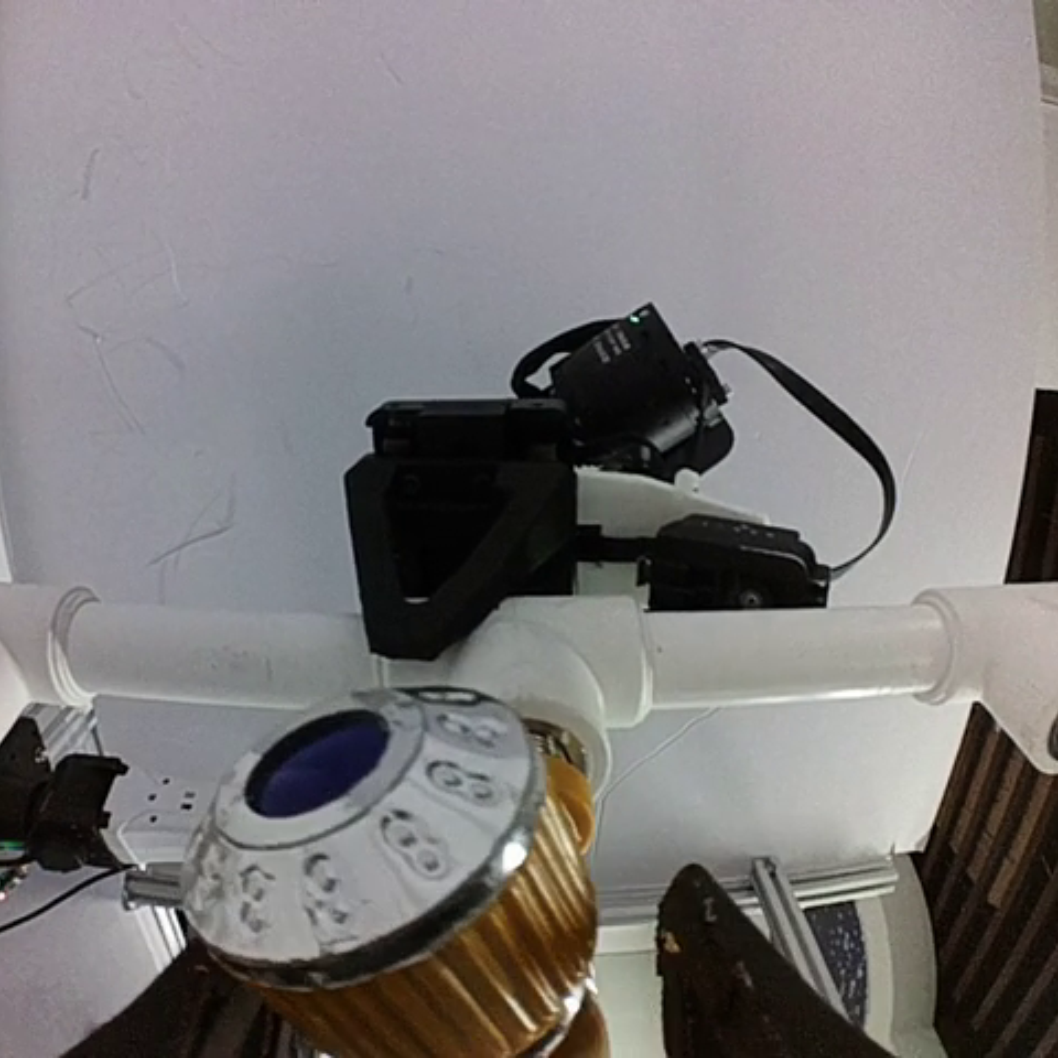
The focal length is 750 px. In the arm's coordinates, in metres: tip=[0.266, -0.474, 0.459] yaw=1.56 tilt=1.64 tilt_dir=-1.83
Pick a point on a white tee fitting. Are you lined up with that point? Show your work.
White tee fitting: pixel (1032, 655)
Where the gripper would land if it went straight down: left of the picture
Offset right in the picture: about -0.051 m (measured parallel to the ground, though from here the point appears right of the landing spot)
Offset up in the picture: about 0.032 m
Picture right, in the arm's axes = (cos(yaw), sin(yaw)) = (cos(1.56), sin(1.56)) = (0.011, 1.000)
Picture up, in the arm's axes = (-sin(yaw), cos(yaw)) = (-1.000, 0.011)
Move = offset right * picture right + offset up * picture up = -0.051 * (0.011, 1.000) + 0.032 * (-1.000, 0.011) = (-0.033, -0.051) m
Goal = tip + move = (0.266, -0.474) + (-0.033, -0.051) = (0.233, -0.525) m
Distance to move = sqrt((-0.033)^2 + (-0.051)^2) = 0.061 m
Lined up (within 0.02 m)? 0.061 >= 0.02, so no
